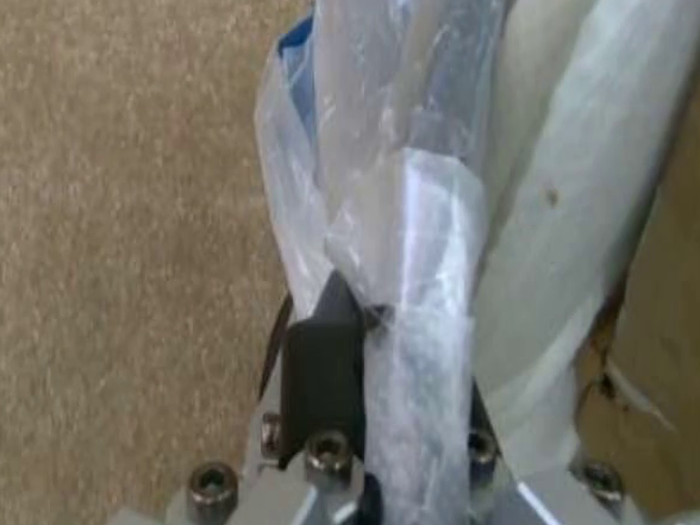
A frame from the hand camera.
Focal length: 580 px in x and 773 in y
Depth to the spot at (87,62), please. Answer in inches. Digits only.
15.2
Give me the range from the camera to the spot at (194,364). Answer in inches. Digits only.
14.1
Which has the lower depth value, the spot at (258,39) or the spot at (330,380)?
spot at (330,380)
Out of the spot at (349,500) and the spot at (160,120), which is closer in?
spot at (349,500)
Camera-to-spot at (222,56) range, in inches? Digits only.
16.1
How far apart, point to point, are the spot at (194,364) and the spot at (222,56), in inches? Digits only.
6.5
